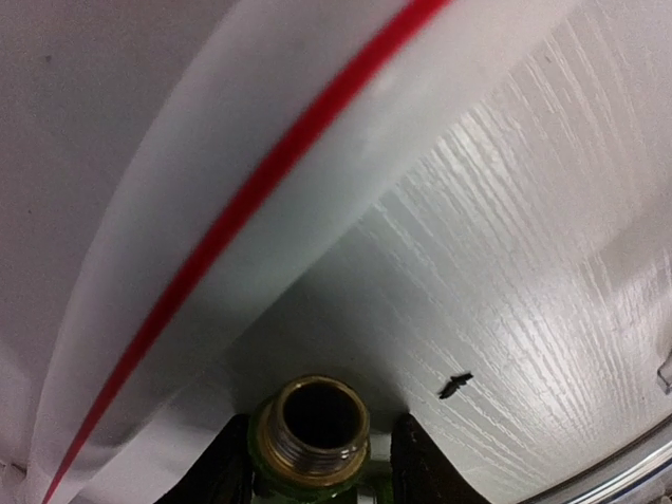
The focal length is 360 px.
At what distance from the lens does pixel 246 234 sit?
6.2 centimetres

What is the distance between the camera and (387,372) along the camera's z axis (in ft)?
0.270

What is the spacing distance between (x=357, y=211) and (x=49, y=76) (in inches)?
2.39

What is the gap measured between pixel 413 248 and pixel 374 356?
0.029 metres

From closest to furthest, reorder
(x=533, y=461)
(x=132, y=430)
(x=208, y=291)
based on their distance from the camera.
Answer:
(x=208, y=291) < (x=132, y=430) < (x=533, y=461)

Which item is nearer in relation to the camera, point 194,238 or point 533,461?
point 194,238

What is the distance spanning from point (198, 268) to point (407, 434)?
0.065 metres

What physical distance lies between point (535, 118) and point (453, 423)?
3.45 inches

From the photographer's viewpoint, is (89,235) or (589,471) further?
(589,471)

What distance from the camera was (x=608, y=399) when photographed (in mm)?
102

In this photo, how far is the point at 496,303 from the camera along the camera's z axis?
0.236 feet

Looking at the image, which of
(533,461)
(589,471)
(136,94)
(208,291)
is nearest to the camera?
(136,94)

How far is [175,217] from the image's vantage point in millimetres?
60

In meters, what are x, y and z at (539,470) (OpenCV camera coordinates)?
(0.099, 0.106, 0.133)

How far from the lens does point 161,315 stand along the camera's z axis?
72 millimetres

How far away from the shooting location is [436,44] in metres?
0.045

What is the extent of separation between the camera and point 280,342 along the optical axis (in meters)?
0.076

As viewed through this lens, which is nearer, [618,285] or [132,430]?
[618,285]

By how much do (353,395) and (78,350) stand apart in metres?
0.075

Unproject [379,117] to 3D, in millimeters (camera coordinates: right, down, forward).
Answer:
(7, -20, 51)

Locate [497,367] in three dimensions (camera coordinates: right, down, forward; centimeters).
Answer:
(4.2, 3.0, 8.4)

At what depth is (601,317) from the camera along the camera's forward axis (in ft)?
0.252

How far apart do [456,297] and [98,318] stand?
82mm
